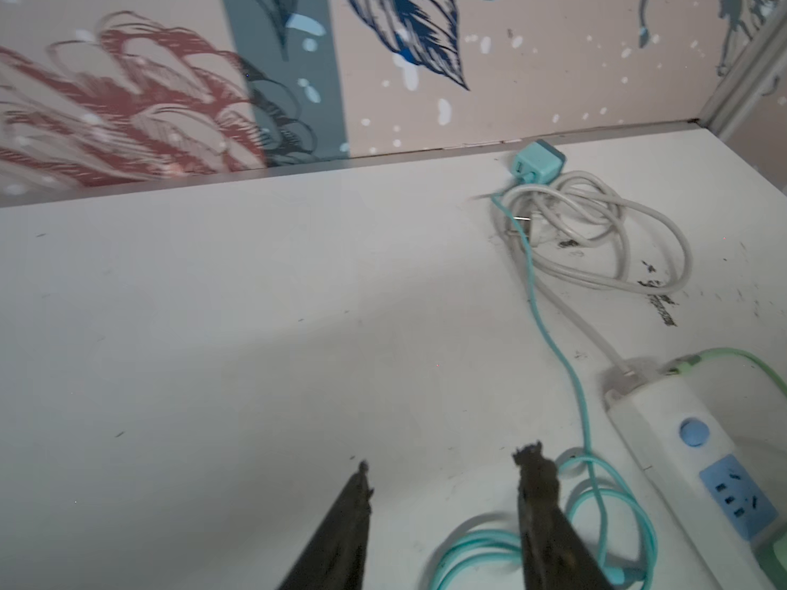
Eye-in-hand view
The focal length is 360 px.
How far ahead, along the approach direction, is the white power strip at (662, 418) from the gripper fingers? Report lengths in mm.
108 millimetres
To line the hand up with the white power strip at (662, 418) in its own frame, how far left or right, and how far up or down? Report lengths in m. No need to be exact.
right: 0.15 metres; down: 0.09 metres
